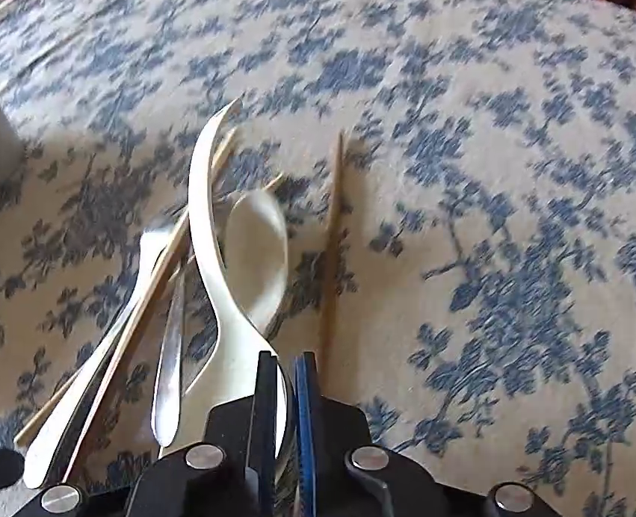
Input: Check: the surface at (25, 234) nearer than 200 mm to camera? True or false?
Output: false
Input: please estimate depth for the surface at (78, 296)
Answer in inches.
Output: 8.4 in
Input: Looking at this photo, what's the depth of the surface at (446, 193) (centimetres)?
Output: 23.8 cm
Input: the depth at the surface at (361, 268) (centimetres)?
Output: 21.3 cm
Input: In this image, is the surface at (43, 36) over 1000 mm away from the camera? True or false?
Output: false
